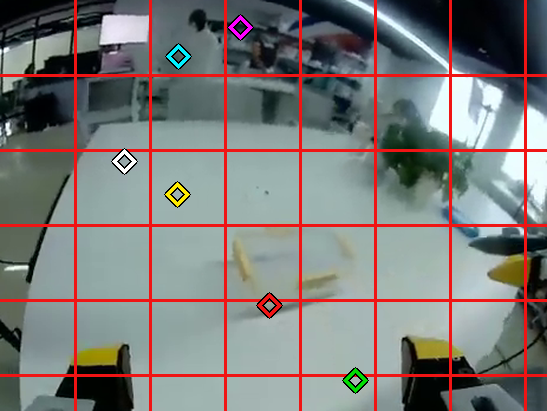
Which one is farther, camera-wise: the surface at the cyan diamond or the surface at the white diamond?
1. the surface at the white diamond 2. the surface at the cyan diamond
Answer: 2
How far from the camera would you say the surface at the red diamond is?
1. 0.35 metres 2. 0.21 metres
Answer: 1
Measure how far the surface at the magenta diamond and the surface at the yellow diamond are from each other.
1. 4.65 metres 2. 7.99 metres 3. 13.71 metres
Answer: 1
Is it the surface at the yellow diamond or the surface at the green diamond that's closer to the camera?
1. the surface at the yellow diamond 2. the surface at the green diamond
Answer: 2
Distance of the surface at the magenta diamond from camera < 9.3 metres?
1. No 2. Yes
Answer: 2
